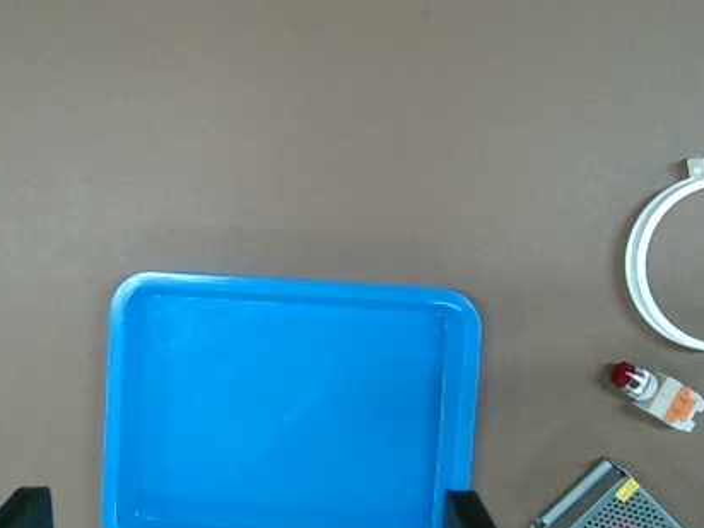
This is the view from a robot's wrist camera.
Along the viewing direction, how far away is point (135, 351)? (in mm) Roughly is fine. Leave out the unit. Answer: 602
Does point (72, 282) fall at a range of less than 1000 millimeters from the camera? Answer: yes
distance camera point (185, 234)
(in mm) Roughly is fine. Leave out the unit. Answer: 617
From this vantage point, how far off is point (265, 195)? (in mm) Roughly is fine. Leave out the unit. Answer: 622
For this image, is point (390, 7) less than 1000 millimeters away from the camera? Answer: yes
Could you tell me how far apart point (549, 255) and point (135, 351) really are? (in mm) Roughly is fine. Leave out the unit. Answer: 398
